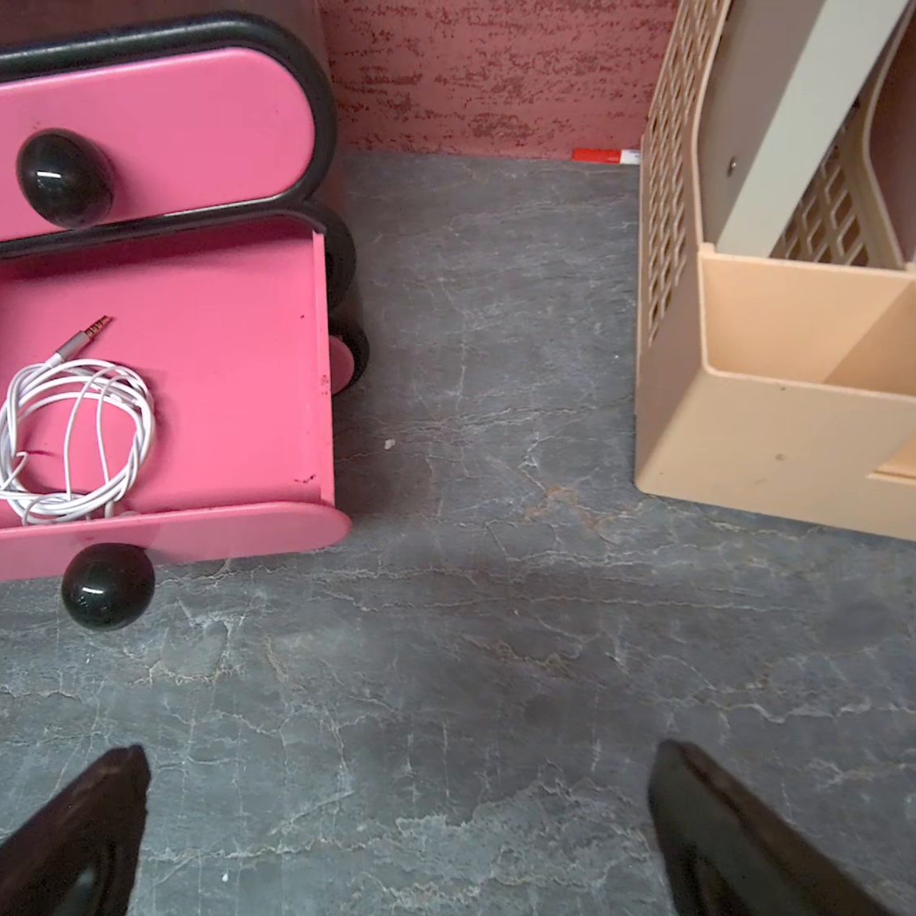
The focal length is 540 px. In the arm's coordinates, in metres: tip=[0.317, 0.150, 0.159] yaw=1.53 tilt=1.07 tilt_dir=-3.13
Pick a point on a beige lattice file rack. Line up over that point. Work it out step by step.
Beige lattice file rack: pixel (796, 415)
Where the gripper would land: (425, 828)
Offset right in the image ≈ 0.151 m
Offset up in the image ≈ 0.124 m
Image right, in the arm's axes = (cos(yaw), sin(yaw)) = (cos(1.53), sin(1.53)) = (0.041, 0.999)
Image up, in the arm's axes = (-sin(yaw), cos(yaw)) = (-0.999, 0.041)
Move = offset right * image right + offset up * image up = 0.151 * (0.041, 0.999) + 0.124 * (-0.999, 0.041) = (-0.118, 0.156) m
Target = tip + move = (0.317, 0.150) + (-0.118, 0.156) = (0.199, 0.306) m
Length of the move = sqrt((-0.118)^2 + 0.156^2) = 0.196 m
Lined up before moving (within 0.02 m)? 0.196 >= 0.02, so no
